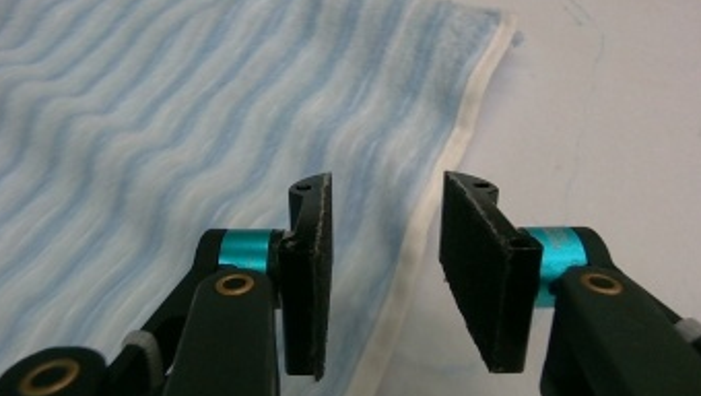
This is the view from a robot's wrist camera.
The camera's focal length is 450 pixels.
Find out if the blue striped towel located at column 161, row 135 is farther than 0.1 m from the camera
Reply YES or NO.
YES

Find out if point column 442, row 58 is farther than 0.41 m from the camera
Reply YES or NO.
NO

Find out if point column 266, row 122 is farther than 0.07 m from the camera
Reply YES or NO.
YES

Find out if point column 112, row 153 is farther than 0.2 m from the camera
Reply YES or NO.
NO

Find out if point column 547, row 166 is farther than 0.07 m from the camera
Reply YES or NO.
YES

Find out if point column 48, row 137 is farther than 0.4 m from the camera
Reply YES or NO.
NO

